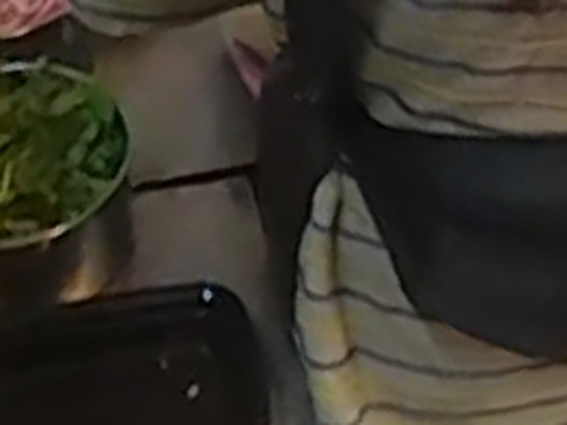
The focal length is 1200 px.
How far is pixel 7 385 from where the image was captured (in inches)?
31.14

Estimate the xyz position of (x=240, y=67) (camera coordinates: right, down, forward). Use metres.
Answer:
(-0.036, -0.121, 1.019)

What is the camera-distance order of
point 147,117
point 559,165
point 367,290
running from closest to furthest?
point 559,165
point 367,290
point 147,117

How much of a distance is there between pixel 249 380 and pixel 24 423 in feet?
0.465

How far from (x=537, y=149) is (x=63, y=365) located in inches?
14.26

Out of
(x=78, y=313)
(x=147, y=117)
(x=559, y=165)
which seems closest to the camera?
(x=559, y=165)

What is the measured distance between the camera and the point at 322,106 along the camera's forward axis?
0.673 meters

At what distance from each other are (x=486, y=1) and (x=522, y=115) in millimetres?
86

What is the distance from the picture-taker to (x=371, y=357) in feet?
2.476

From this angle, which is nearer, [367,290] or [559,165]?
[559,165]

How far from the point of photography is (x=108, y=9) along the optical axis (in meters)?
0.646

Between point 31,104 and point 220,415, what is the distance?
253mm

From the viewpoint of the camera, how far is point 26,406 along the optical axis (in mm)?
789

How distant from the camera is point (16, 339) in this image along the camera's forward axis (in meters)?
0.792

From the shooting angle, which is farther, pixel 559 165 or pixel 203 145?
pixel 203 145

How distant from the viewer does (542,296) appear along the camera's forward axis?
0.647m

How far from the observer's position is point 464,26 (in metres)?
0.539

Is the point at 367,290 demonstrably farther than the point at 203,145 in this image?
No

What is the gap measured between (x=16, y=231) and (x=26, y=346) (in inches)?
2.90

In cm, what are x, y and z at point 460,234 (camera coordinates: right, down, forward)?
(9.3, 1.1, 63.1)

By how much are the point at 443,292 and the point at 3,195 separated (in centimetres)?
31.8

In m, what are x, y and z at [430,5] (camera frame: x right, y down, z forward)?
(0.065, -0.092, 0.533)

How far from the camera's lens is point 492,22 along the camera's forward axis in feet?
1.745
